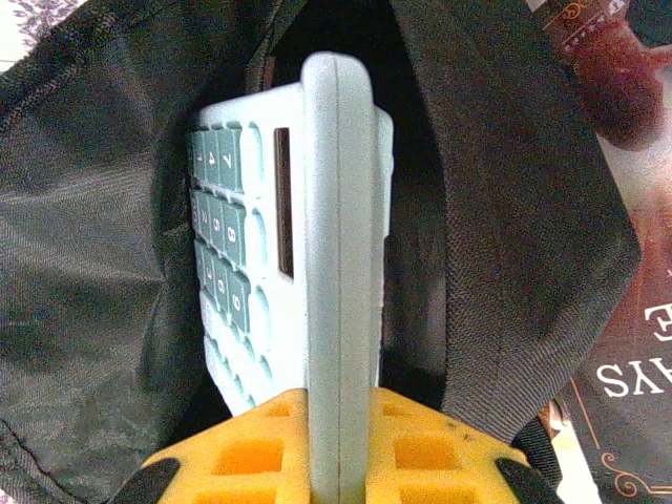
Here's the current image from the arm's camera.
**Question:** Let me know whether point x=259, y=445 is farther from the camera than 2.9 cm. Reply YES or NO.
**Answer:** YES

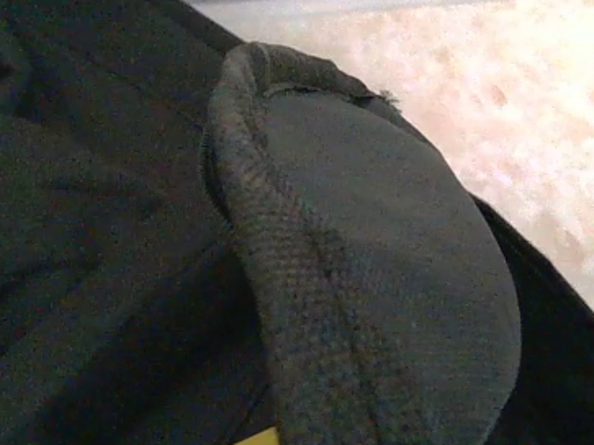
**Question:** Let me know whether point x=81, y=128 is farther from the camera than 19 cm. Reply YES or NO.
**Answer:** YES

